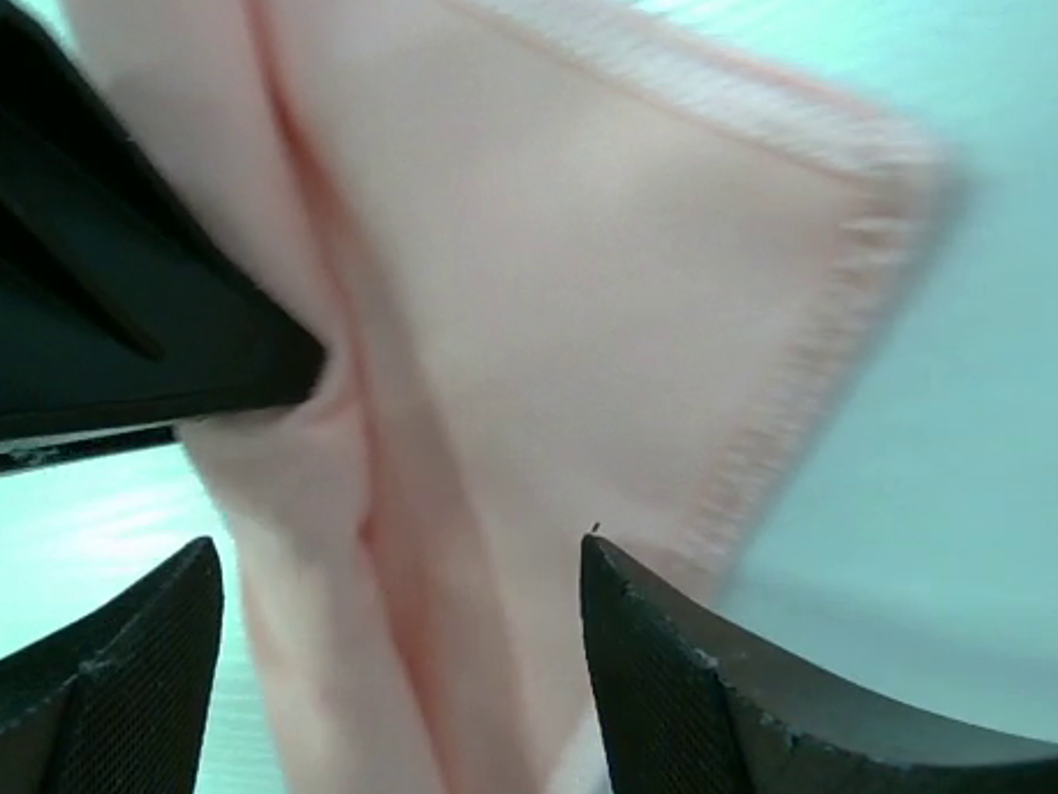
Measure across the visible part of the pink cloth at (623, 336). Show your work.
Physical size: about 12.6 cm
Endpoints: (194, 455), (901, 260)
Size in the image = sqrt((901 - 194)^2 + (455 - 260)^2) = 733 px
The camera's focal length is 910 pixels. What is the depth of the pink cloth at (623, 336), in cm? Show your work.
Distance = focal length * physical size / size in the image = 910 * 12.6 / 733 = 15.6 cm
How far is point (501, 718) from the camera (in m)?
0.181
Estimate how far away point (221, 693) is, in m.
0.223
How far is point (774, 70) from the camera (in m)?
0.133
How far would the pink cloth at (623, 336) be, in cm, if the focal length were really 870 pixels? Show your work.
Distance = focal length * physical size / size in the image = 870 * 12.6 / 733 = 15.0 cm
